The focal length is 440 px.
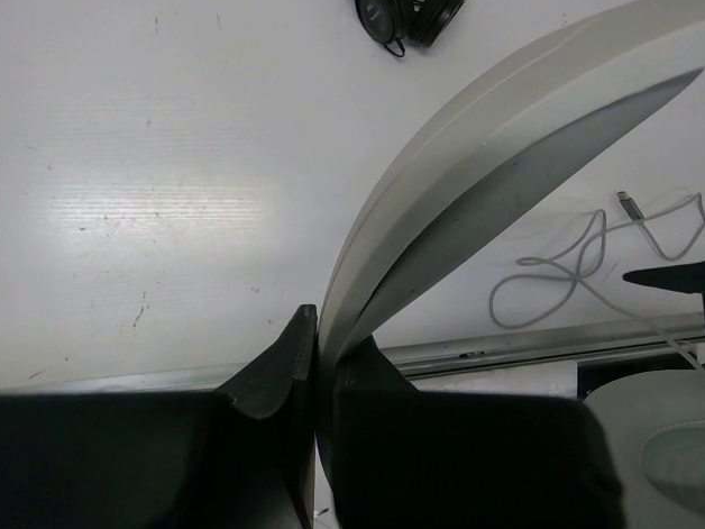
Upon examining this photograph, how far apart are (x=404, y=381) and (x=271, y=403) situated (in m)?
0.026

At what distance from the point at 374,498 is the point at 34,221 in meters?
0.535

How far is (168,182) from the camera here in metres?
0.475

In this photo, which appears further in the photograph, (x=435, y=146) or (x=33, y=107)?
(x=33, y=107)

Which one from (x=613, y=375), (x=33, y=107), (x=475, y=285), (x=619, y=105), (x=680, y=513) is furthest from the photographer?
(x=613, y=375)

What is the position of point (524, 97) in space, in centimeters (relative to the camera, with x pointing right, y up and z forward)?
(2.8, 2.7, 7.2)

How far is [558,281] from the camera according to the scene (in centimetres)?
59.1

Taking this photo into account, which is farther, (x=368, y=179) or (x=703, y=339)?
(x=703, y=339)

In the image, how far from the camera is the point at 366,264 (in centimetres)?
8.8

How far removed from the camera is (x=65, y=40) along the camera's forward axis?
0.445m

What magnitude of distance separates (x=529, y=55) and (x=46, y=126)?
51.4 cm

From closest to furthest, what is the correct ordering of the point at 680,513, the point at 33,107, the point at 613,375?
the point at 680,513
the point at 33,107
the point at 613,375

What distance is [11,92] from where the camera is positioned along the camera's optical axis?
437 mm

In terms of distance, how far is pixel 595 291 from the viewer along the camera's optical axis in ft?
1.979

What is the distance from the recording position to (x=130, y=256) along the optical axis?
470 mm

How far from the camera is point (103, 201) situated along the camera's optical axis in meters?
0.461

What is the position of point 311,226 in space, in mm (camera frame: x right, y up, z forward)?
(-47, 44, 512)

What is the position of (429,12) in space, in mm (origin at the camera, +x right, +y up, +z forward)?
(82, 268, 469)

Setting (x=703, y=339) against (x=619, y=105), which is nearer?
(x=619, y=105)

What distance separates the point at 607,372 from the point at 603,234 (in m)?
0.191

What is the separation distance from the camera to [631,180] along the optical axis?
0.607m

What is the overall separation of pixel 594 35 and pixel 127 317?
19.71 inches

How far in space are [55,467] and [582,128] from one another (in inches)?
3.32
